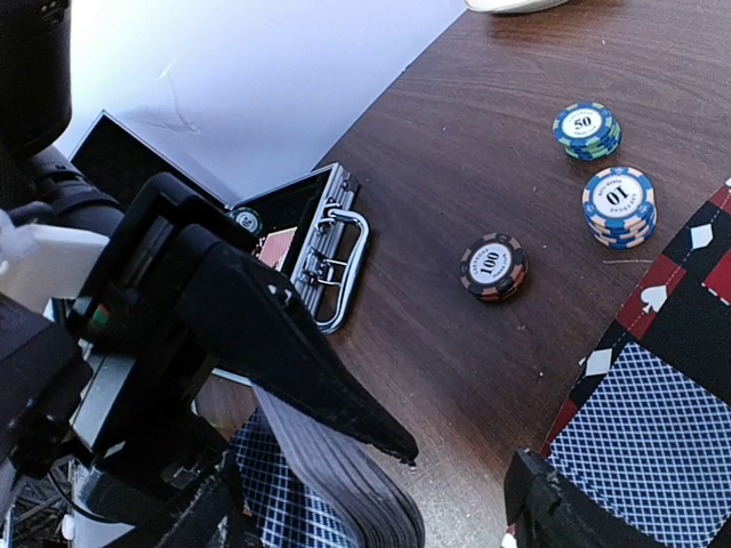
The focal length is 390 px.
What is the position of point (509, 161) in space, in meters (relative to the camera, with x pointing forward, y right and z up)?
(0.254, 0.098, 0.077)

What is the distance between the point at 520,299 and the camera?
0.664 ft

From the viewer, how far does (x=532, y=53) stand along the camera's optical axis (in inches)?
11.50

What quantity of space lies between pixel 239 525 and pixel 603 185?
0.219 metres

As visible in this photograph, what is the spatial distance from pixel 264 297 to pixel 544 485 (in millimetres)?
77

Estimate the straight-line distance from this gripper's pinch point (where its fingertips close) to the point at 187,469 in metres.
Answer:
0.069

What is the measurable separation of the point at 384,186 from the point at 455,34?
0.767 ft

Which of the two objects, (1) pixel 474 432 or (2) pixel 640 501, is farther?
(1) pixel 474 432

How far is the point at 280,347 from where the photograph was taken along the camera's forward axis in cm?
8.7

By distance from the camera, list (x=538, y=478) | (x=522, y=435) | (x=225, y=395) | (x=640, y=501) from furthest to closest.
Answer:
(x=225, y=395), (x=522, y=435), (x=640, y=501), (x=538, y=478)

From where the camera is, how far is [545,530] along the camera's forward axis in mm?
69

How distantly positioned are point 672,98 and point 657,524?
0.798 feet

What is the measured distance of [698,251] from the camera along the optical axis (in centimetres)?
14.2

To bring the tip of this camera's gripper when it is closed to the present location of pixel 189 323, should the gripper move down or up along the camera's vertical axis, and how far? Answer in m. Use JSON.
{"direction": "up", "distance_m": 0.042}

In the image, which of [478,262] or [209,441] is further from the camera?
[478,262]

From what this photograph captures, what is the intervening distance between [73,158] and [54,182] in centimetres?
29.8

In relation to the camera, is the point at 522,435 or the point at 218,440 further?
the point at 522,435

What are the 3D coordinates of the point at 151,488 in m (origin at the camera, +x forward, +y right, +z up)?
(0.085, -0.062, -0.061)

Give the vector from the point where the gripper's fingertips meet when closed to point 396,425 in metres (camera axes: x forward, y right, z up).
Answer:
(0.016, 0.006, 0.009)

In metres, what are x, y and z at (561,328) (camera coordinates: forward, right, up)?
(0.179, 0.097, -0.029)

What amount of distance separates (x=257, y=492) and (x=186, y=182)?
42.0 cm

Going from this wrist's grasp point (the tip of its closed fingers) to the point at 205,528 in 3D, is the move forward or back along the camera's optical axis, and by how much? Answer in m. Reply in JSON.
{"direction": "back", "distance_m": 0.024}

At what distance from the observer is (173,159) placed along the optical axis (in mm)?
434

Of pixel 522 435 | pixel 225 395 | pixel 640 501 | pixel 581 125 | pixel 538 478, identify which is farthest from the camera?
pixel 225 395

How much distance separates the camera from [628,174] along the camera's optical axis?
0.171m

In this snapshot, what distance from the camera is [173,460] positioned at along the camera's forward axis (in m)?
0.104

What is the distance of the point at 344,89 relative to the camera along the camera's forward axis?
0.461 meters
